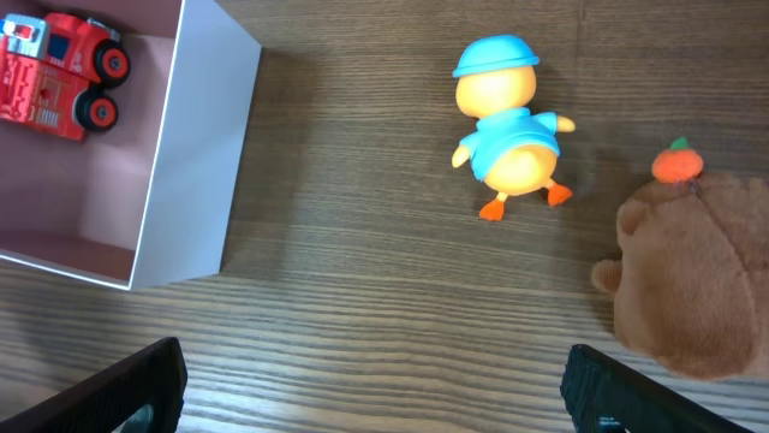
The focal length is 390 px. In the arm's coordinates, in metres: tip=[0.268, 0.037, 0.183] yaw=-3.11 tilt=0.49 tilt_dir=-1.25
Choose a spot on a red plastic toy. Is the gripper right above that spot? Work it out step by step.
Red plastic toy: pixel (65, 61)
Going straight down, the gripper lands at: (421, 273)
Offset right in the picture ~ -0.266 m
Offset up in the picture ~ 0.156 m
Picture right, in the arm's axes = (cos(yaw), sin(yaw)) = (cos(-3.11), sin(-3.11)) = (-1.000, -0.032)
Picture up, in the arm's axes = (-sin(yaw), cos(yaw)) = (0.032, -1.000)
Move = offset right * picture right + offset up * picture up = -0.266 * (-1.000, -0.032) + 0.156 * (0.032, -1.000) = (0.271, -0.147) m
New position = tip + move = (0.268, 0.037) + (0.271, -0.147) = (0.539, -0.110) m
Length of the move = sqrt(0.271**2 + (-0.147)**2) = 0.308 m
Lined up (within 0.02 m)? 0.308 >= 0.02, so no
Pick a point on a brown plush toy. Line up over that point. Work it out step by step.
Brown plush toy: pixel (687, 282)
Going straight down, the gripper lands at: (421, 273)
Offset right in the picture ~ 0.137 m
Offset up in the picture ~ 0.007 m (measured in the arm's xy plane; from this camera angle, the point appears below the landing spot)
Picture right, in the arm's axes = (cos(yaw), sin(yaw)) = (cos(-3.11), sin(-3.11)) = (-1.000, -0.032)
Picture up, in the arm's axes = (-sin(yaw), cos(yaw)) = (0.032, -1.000)
Move = offset right * picture right + offset up * picture up = 0.137 * (-1.000, -0.032) + 0.007 * (0.032, -1.000) = (-0.137, -0.011) m
New position = tip + move = (0.268, 0.037) + (-0.137, -0.011) = (0.131, 0.026) m
Length of the move = sqrt((-0.137)**2 + (-0.011)**2) = 0.137 m
Lined up before moving (within 0.02 m)? 0.137 >= 0.02, so no
